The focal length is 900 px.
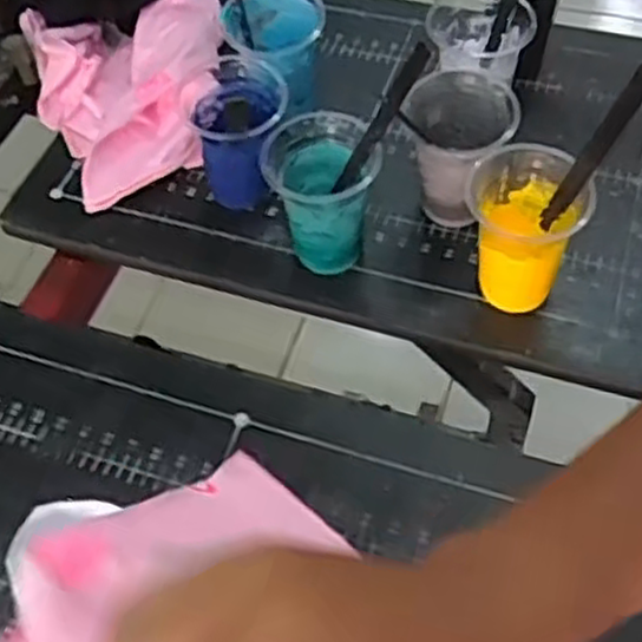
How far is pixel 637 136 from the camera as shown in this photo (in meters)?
0.758

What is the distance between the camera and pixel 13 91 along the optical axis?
0.864 m

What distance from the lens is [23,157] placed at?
5.639 feet

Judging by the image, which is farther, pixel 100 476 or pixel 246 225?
pixel 246 225

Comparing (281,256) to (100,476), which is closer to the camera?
(100,476)

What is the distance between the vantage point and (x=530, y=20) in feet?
2.340

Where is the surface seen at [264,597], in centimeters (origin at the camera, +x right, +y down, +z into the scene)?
(-1.6, 7.6, 25.9)

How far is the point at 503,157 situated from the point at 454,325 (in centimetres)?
13.8

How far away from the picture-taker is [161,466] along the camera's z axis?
0.651 m

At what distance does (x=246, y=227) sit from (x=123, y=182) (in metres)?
0.121

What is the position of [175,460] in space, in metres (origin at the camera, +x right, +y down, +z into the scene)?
(-0.104, 0.098, 0.652)

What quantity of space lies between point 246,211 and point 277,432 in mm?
212

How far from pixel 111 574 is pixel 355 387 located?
3.787ft

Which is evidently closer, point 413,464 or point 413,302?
point 413,464

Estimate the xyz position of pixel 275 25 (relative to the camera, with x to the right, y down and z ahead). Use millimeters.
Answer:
(-40, -261, 769)

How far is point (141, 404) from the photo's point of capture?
0.682 m

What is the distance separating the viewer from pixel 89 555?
32.8 centimetres

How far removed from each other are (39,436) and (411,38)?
1.634ft

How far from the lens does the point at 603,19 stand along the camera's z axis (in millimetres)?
1800

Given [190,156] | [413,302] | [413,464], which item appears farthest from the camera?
[190,156]

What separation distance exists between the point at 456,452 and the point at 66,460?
0.913ft

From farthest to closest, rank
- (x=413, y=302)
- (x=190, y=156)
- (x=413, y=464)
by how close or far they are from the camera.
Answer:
(x=190, y=156), (x=413, y=302), (x=413, y=464)

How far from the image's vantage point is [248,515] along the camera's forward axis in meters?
0.421
